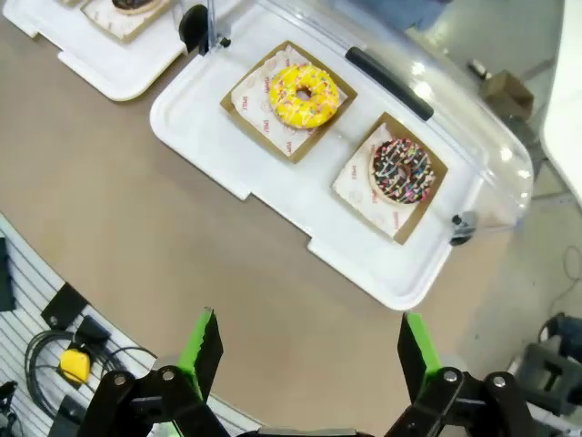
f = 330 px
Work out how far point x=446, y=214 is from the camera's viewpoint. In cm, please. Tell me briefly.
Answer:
Around 45.0 cm.
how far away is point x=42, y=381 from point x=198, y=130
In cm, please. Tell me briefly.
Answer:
Straight line: 59.0 cm.
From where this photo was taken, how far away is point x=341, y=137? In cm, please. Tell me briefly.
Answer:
Around 45.3 cm.
